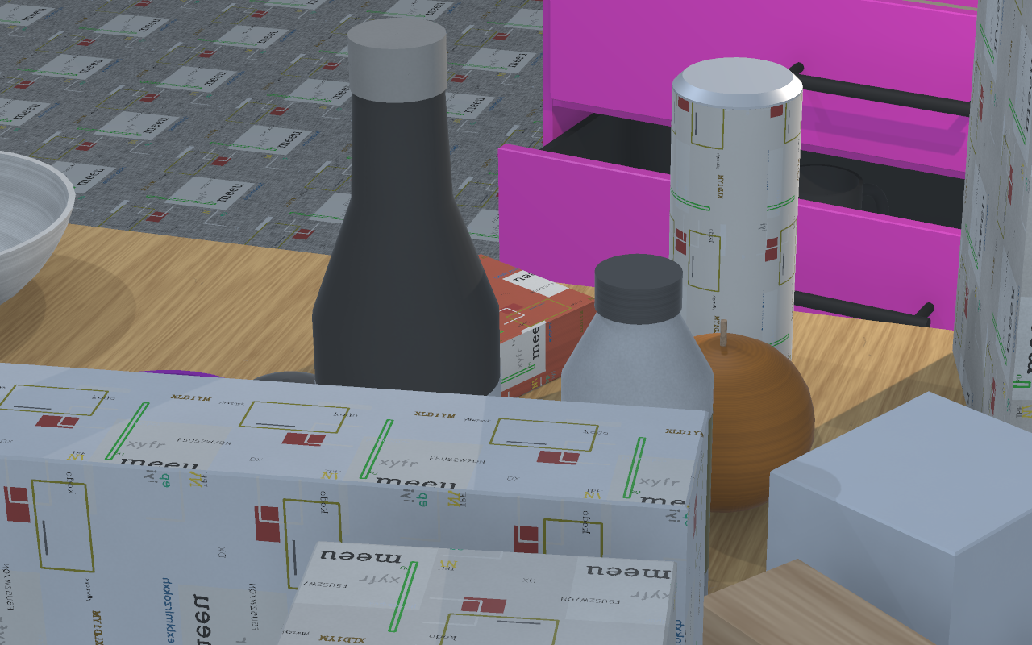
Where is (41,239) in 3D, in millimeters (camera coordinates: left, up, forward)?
(208, 37, 1070)

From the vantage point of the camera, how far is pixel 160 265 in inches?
45.54

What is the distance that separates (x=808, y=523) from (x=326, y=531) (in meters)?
0.228

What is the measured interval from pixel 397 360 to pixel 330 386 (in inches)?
2.44

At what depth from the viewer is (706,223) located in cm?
99.5

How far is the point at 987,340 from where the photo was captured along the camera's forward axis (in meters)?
0.958

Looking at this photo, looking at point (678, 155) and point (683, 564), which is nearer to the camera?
point (683, 564)

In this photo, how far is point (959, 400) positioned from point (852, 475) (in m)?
0.211

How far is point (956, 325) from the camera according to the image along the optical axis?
105.0 cm

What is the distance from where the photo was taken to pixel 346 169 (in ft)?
10.962

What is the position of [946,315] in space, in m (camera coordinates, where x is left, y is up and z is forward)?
(-0.315, 0.005, 1.783)

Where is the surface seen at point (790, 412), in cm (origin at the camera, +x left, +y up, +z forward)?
(-10.2, -3.4, 90.9)

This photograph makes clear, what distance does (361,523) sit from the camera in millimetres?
649

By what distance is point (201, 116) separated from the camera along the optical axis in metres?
3.537

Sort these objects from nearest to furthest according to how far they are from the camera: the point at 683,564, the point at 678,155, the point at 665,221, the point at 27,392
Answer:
the point at 683,564
the point at 27,392
the point at 678,155
the point at 665,221

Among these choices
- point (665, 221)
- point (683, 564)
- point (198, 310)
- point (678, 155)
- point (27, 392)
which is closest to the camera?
point (683, 564)

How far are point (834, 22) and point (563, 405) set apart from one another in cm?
120.1

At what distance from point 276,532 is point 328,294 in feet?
0.423

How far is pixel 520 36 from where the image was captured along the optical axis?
12.630 feet

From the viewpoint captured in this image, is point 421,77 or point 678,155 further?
point 678,155

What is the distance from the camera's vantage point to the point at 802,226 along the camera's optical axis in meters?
1.813

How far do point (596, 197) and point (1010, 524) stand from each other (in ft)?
3.656
